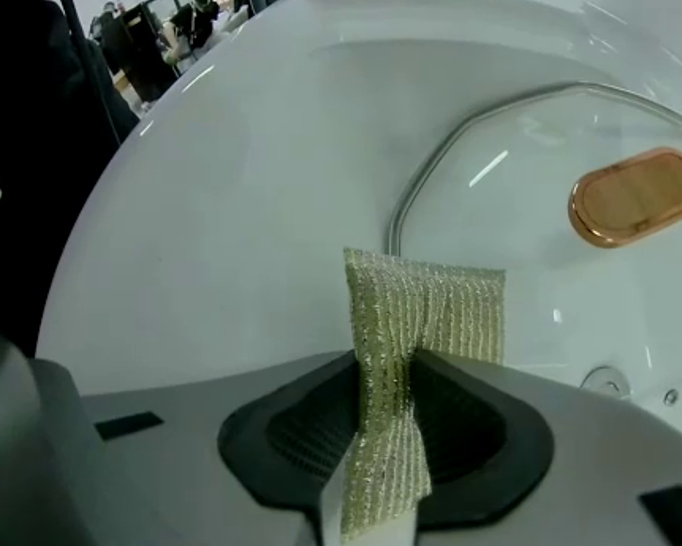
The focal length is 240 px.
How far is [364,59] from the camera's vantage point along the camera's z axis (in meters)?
0.153

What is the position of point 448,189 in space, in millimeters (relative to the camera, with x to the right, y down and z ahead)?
(96, -75, 192)

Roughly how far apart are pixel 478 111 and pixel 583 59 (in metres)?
0.152

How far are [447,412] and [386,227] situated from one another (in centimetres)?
15.5

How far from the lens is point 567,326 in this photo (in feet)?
0.517

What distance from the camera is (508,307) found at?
0.588 ft

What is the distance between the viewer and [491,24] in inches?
5.30

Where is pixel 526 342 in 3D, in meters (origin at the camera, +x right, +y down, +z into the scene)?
(0.156, 0.067, 0.169)

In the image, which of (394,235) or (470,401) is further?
(394,235)

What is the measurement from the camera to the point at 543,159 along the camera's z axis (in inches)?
6.32

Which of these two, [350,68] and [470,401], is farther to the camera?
[350,68]

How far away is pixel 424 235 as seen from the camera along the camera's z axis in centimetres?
20.1

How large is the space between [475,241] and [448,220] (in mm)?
31

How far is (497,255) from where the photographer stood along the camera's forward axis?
18.6 cm

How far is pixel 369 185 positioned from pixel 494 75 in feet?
0.520

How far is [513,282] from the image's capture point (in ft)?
0.593

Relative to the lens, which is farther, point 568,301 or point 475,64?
point 568,301

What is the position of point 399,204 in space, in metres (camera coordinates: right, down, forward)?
(0.051, -0.061, 0.203)

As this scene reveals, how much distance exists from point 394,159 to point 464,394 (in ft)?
0.641

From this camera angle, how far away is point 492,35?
0.424 feet

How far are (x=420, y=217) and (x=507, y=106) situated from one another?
139 millimetres
